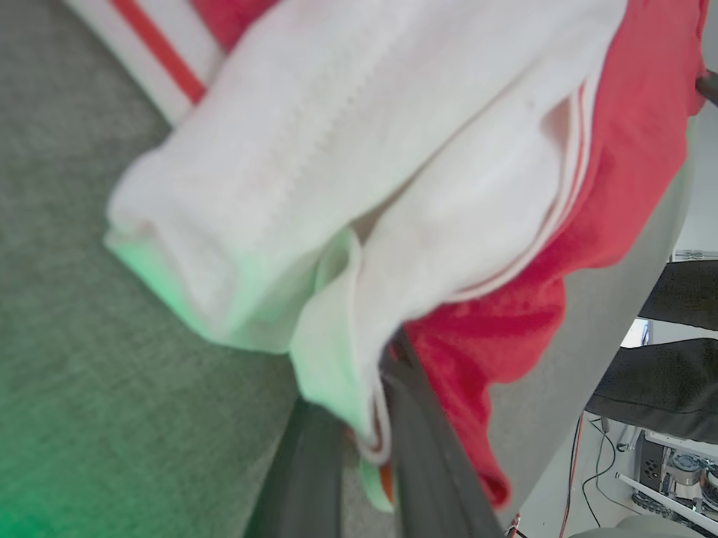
(1) Along the viewing direction, how far away is the point at 99,357? (Unit: cm) Just the number.
Solution: 6.7
(2) What is the direct line distance between the point at 132,480 and the point at 26,499? (Unit: cm) Just the number.
Solution: 1.7
(3) What depth does the camera see the point at 52,332 at? (Unit: cm) Just the number.
Solution: 6.2
(4) I want to know how far the point at 99,357 is from the point at 185,434. (Unit: cm) Just the number.
Solution: 2.4
